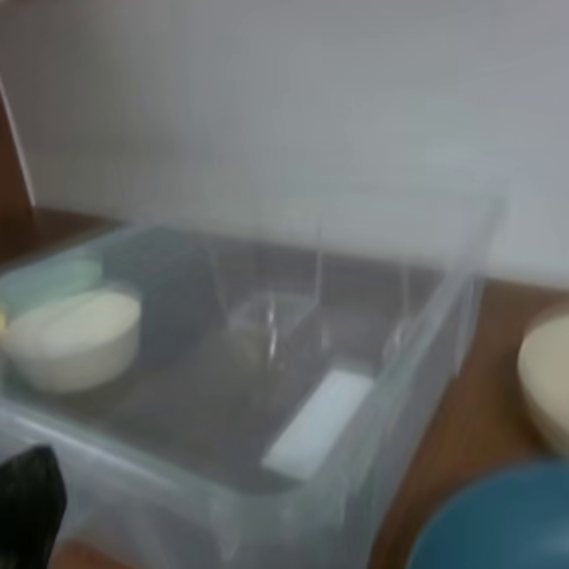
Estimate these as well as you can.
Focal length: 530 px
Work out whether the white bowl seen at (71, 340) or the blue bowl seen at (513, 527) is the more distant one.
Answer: The white bowl is further.
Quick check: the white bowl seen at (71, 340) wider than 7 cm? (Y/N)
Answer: Y
